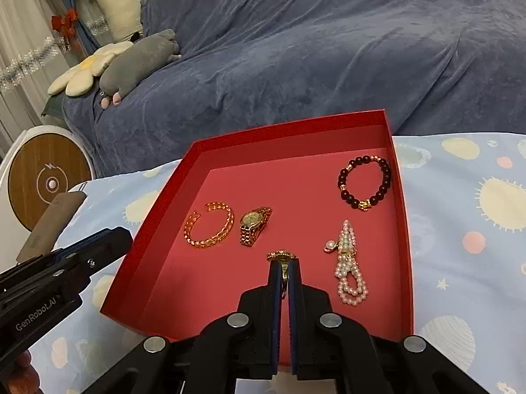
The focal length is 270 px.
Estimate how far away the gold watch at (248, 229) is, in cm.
26.3
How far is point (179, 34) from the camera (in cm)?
114.0
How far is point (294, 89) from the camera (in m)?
0.692
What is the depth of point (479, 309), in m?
0.145
